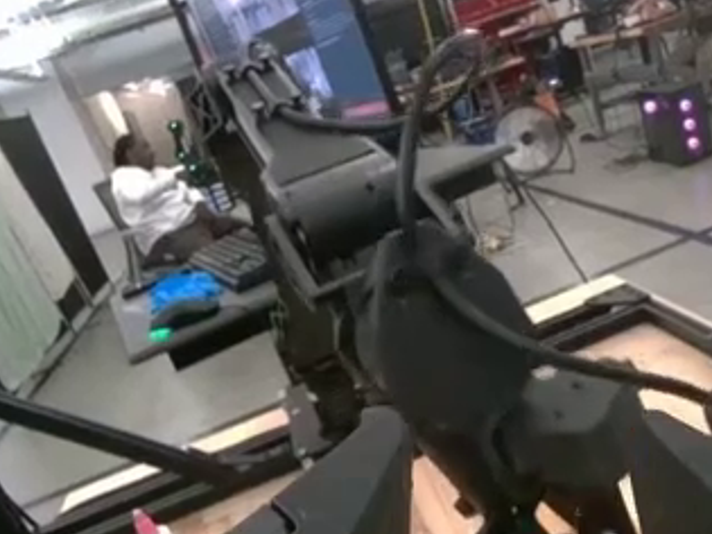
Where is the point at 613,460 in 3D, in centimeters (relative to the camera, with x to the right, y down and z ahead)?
(11.7, 8.8, 31.8)

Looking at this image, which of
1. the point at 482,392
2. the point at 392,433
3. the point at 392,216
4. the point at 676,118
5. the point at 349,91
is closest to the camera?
the point at 392,433

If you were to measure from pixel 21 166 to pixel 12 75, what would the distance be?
1.841 feet

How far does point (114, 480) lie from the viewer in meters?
0.923

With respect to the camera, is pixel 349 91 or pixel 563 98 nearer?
pixel 349 91

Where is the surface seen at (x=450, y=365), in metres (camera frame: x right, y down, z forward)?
(0.037, 0.038, 0.281)

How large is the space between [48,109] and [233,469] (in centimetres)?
471.6

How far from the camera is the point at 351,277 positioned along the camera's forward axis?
33.8 centimetres

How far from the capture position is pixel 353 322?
1.151 feet

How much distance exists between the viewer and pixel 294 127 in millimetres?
433

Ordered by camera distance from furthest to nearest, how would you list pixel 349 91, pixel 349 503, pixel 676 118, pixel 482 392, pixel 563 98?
pixel 563 98 → pixel 676 118 → pixel 349 91 → pixel 482 392 → pixel 349 503

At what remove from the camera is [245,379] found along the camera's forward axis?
11.878 ft

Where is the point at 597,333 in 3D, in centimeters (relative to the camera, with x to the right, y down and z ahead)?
(28.2, 7.7, 82.5)

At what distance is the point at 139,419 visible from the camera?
3641mm

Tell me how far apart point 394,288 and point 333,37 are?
1.033m

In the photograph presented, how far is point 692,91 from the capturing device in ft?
14.489

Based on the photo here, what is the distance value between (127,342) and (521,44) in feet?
14.254

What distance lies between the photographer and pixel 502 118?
5188mm

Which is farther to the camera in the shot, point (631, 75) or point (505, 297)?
point (631, 75)

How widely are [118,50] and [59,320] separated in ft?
6.087

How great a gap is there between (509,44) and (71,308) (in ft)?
11.816

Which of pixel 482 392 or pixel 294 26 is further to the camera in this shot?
pixel 294 26

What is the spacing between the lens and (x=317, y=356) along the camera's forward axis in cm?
77.1
